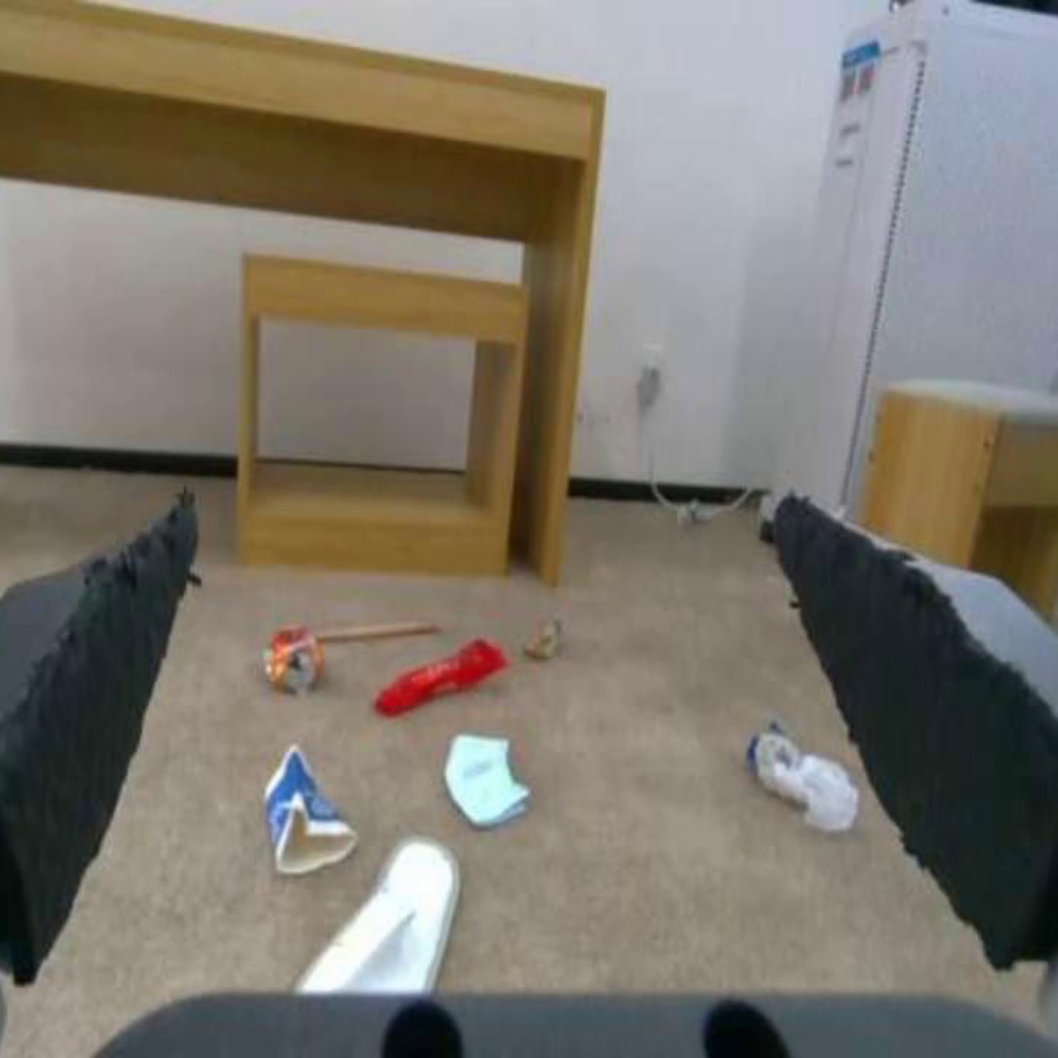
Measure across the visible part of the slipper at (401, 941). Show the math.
Real size ≈ 8.9 cm
Endpoints: (359, 911), (438, 968)
Apparent size = √((438 − 359)² + (968 − 911)²) = 97 px
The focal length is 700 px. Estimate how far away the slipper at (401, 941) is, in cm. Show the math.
Depth = focal length × real size / apparent size = 700 × 8.9 / 97 = 64.2 cm
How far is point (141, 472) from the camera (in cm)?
195.0
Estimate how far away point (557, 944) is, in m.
0.72
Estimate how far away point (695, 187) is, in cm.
209.0
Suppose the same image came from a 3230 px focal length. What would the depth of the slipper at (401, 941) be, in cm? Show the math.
Depth = focal length × real size / apparent size = 3230 × 8.9 / 97 = 296.4 cm
